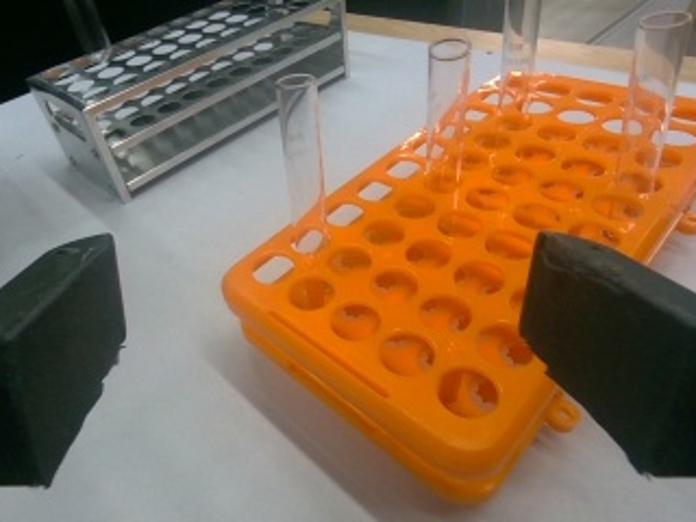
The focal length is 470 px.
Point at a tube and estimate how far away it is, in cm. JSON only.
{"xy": [296, 85], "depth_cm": 16.6}
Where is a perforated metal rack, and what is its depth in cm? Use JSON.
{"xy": [144, 103], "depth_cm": 34.1}
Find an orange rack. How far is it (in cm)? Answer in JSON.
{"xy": [383, 318], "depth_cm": 16.9}
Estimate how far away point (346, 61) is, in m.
0.434
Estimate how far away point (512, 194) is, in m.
0.208
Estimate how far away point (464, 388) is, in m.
0.152
